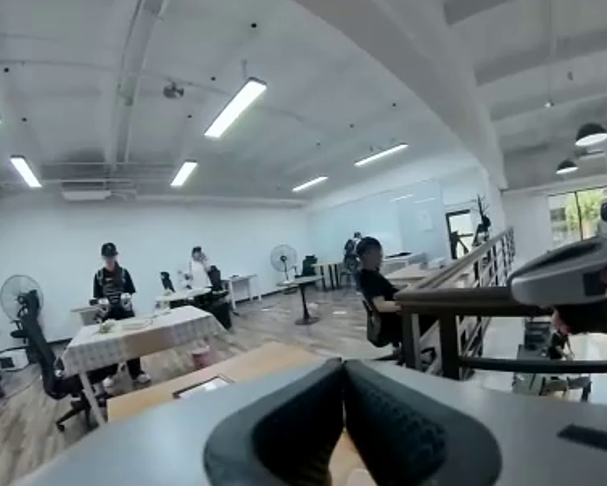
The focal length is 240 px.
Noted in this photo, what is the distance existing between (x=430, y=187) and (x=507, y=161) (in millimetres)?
2781

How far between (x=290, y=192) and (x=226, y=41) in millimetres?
4973

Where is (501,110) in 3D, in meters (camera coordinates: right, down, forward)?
(4.288, -3.005, 3.912)

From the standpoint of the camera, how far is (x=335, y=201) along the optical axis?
678.2cm

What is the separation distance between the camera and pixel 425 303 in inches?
29.85

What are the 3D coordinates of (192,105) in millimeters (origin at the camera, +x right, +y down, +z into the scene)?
(-1941, -2310, 3723)

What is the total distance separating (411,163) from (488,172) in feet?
6.645

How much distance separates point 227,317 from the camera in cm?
475.5

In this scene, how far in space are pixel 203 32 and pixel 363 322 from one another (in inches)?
186.15

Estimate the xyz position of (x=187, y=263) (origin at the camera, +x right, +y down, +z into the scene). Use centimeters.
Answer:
(-300.7, 51.8, 614.1)

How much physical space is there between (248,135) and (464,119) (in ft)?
14.509

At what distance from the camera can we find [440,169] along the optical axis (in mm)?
5250

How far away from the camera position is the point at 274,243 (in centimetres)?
758.3

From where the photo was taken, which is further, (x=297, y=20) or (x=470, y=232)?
(x=470, y=232)

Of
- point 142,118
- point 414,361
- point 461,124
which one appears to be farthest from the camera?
point 142,118

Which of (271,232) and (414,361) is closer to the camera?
(414,361)

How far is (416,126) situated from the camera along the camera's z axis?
5.163 m

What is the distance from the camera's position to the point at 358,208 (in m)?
6.390

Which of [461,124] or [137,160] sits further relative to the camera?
[137,160]

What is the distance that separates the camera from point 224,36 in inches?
94.77

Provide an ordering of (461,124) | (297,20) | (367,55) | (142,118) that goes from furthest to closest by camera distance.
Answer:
(142,118) → (367,55) → (297,20) → (461,124)

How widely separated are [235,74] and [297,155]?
348.0cm

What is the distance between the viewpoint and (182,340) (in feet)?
6.790
